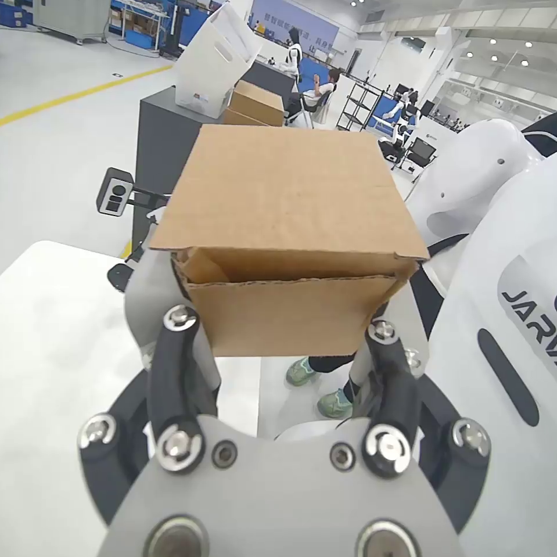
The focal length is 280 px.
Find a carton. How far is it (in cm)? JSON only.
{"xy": [280, 207], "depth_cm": 8.9}
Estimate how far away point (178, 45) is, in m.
5.757
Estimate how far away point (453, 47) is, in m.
5.926
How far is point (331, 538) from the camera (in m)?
0.046
